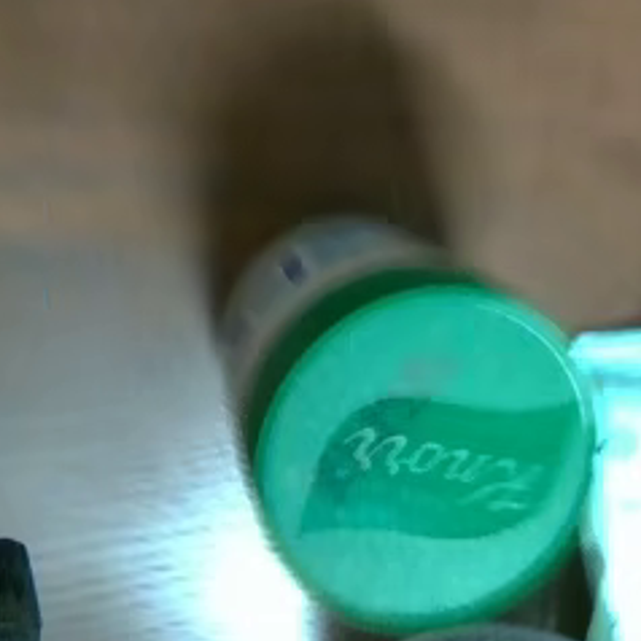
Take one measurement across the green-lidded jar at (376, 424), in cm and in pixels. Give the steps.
Real size ≈ 6.1 cm
Edges: (253, 455), (577, 376)
Size in the image = √((577 - 253)² + (455 - 376)²) = 333 px
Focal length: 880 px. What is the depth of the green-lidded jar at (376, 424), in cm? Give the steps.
Depth = focal length × real size / size in the image = 880 × 6.1 / 333 = 16.1 cm
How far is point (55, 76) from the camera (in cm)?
21.0
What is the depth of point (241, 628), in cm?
24.8
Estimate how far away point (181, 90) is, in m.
0.218
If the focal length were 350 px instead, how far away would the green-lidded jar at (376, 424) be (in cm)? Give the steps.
Depth = focal length × real size / size in the image = 350 × 6.1 / 333 = 6.4 cm
